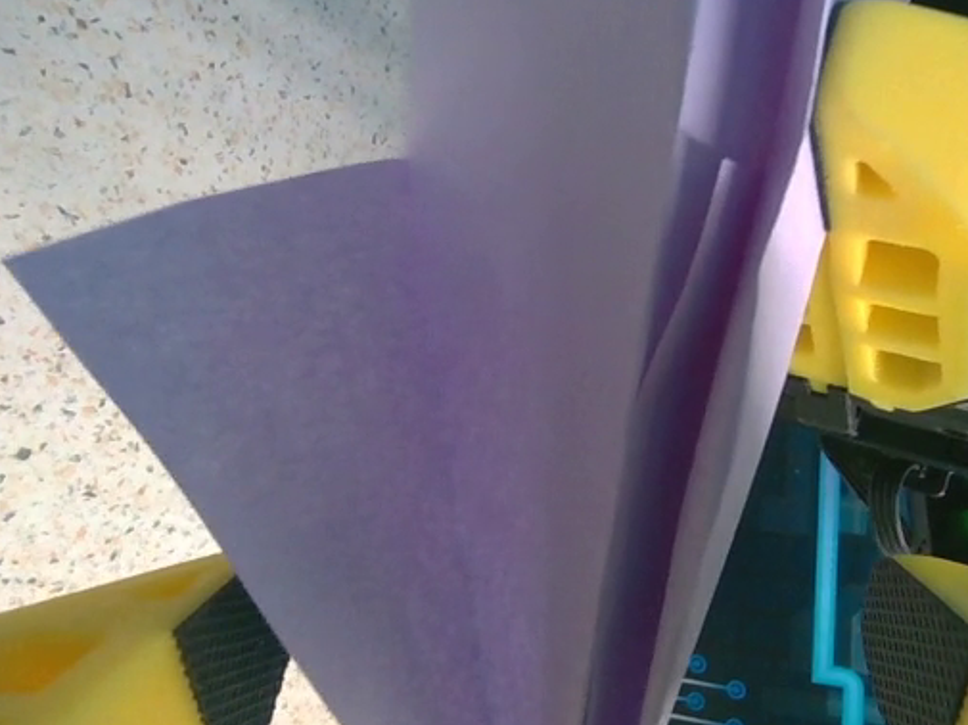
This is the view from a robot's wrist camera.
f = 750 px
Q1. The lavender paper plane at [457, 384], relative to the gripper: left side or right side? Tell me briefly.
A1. Left, no doubt.

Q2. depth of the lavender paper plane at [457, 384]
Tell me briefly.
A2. Around 8.2 cm.

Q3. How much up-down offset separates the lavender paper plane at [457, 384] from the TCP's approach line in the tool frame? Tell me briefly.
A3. Move 2.9 cm up.

